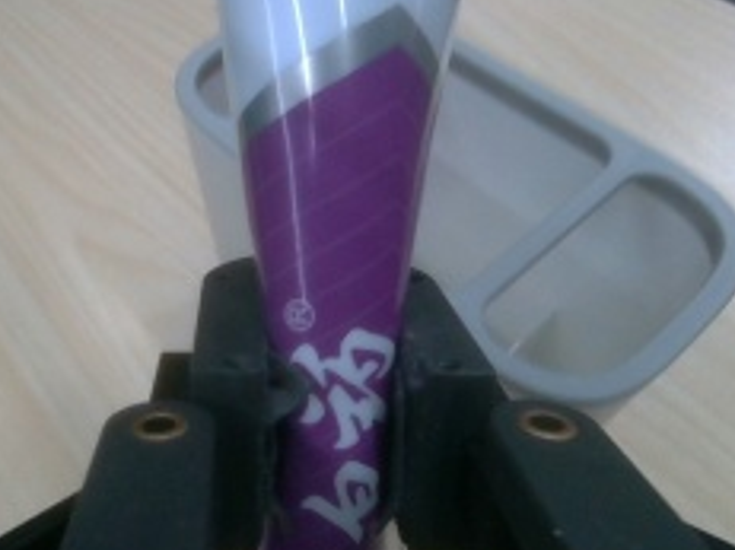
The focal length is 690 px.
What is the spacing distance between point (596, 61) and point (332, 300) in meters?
0.345

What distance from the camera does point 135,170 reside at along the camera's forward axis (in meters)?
0.323

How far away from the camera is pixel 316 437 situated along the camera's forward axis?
0.273 ft

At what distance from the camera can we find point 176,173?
32.4 centimetres

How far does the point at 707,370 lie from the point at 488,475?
24.4 cm

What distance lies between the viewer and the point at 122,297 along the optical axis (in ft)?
0.934

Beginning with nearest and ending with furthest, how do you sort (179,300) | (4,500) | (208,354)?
(208,354) → (4,500) → (179,300)

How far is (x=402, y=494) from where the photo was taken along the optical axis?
3.23 inches

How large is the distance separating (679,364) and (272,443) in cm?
24.4

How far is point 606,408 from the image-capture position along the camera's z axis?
153mm

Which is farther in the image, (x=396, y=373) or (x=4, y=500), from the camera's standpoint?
(x=4, y=500)

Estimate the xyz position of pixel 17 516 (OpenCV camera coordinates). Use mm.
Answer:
(-125, 88, 232)

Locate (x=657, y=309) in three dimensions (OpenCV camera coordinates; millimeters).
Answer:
(65, 8, 172)

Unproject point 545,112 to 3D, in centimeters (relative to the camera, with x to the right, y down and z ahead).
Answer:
(4.7, -4.4, 20.0)

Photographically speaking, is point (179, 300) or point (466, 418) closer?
point (466, 418)

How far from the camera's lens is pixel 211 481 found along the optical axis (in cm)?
6.1

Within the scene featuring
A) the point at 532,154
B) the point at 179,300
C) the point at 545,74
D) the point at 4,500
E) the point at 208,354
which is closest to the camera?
the point at 208,354

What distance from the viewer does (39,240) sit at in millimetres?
297

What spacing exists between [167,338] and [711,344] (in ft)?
0.701

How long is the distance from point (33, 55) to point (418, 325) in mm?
365

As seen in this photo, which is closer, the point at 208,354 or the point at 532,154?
the point at 208,354

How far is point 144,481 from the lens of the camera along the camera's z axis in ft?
0.195

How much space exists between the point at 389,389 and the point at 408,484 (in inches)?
0.44
